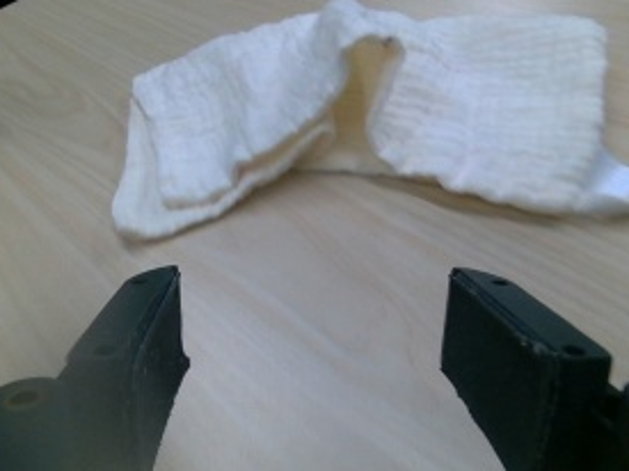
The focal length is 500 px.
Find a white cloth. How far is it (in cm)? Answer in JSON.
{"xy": [454, 101], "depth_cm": 25.1}
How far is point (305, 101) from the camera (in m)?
0.23
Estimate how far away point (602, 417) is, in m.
0.07
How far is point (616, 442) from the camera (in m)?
0.07
